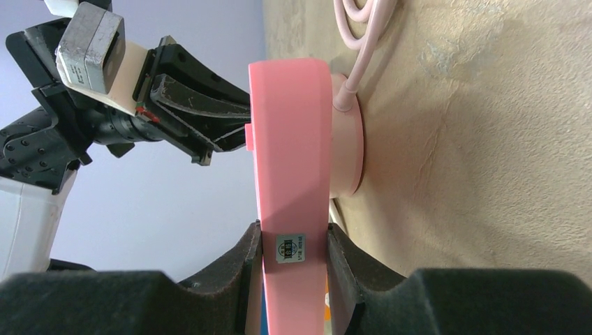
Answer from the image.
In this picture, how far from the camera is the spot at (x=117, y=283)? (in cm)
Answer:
3.3 centimeters or so.
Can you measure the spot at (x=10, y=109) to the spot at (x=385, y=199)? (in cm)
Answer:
The distance is about 80.7 centimeters.
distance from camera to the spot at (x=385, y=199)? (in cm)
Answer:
The camera is 18.9 centimeters from the spot at (x=385, y=199).
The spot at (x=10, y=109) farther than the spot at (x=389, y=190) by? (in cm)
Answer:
Something like 44.5 centimeters.
